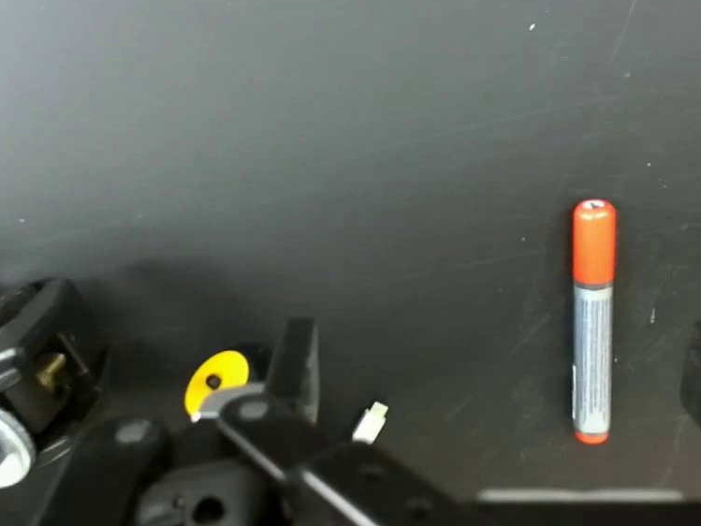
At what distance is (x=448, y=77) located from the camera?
29.3cm

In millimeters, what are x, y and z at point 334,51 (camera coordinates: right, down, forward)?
(-7, -88, 288)

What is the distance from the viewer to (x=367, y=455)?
9.7cm

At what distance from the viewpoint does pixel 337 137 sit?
30.3 cm

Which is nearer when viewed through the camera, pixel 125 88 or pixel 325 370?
pixel 125 88

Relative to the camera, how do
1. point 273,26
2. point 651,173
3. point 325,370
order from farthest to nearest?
point 325,370
point 651,173
point 273,26

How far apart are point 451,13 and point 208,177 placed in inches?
4.96

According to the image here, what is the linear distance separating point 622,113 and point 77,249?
0.834 feet

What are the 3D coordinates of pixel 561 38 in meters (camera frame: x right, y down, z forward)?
(0.089, -0.095, 0.288)

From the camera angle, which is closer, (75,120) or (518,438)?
(75,120)

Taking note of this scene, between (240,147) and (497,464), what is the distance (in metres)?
0.220

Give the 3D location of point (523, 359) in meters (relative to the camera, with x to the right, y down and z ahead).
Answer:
(0.089, 0.050, 0.350)

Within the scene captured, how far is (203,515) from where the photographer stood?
115mm

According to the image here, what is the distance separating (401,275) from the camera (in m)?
0.330

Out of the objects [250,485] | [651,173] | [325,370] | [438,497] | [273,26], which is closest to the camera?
[438,497]

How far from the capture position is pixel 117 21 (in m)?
0.282

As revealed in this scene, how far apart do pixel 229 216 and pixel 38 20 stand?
4.30 inches

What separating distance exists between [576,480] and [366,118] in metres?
0.237

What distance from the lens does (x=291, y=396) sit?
127 millimetres

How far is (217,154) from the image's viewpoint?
305 millimetres

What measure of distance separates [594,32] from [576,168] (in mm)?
59

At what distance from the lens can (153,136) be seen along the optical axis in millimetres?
301

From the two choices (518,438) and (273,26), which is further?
(518,438)
